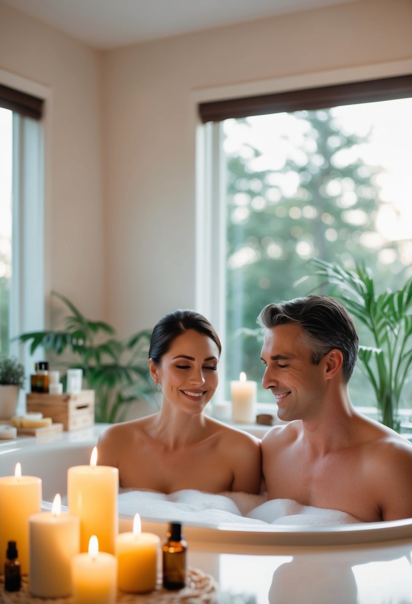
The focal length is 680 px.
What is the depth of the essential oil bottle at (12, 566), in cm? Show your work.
Endpoints: (12, 541), (12, 592)
Real size ≈ 8.9 cm
Apparent size = 592 - 541 = 51 px
Distance = focal length * real size / apparent size = 680 * 8.9 / 51 = 118.7 cm
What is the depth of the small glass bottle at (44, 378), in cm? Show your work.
Endpoints: (42, 361), (43, 392)
Real size ≈ 13.8 cm
Apparent size = sqrt((43 - 42)^2 + (392 - 361)^2) = 31 px
Distance = focal length * real size / apparent size = 680 * 13.8 / 31 = 302.7 cm
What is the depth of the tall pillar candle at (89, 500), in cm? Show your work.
Endpoints: (95, 447), (113, 554)
Real size ≈ 19.0 cm
Apparent size = sqrt((113 - 95)^2 + (554 - 447)^2) = 109 px
Distance = focal length * real size / apparent size = 680 * 19.0 / 109 = 118.5 cm
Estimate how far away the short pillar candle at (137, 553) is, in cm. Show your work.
Endpoints: (137, 513), (137, 593)
Real size ≈ 13.4 cm
Apparent size = 593 - 513 = 80 px
Distance = focal length * real size / apparent size = 680 * 13.4 / 80 = 113.9 cm
